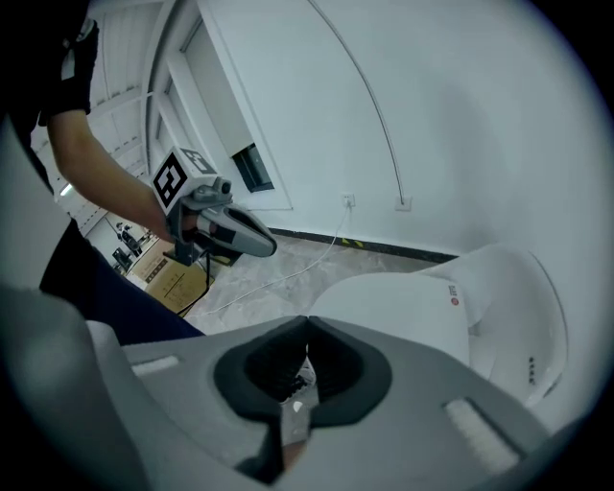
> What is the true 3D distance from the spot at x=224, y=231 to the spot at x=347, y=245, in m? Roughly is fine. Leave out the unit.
1.10
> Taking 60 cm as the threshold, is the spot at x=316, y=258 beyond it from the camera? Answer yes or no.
yes
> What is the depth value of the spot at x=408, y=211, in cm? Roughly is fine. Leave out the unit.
76
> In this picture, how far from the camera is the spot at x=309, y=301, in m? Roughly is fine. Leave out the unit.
0.93
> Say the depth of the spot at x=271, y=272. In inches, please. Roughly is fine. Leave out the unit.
49
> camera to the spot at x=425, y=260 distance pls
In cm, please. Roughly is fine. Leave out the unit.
86
